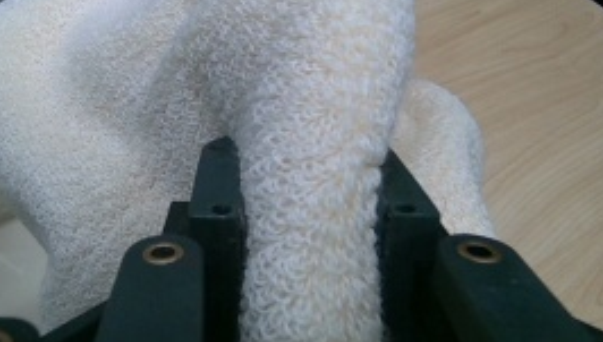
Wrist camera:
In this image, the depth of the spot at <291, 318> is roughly 7.8 cm.
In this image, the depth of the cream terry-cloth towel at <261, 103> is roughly 9.3 cm.
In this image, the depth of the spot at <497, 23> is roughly 55.3 cm.
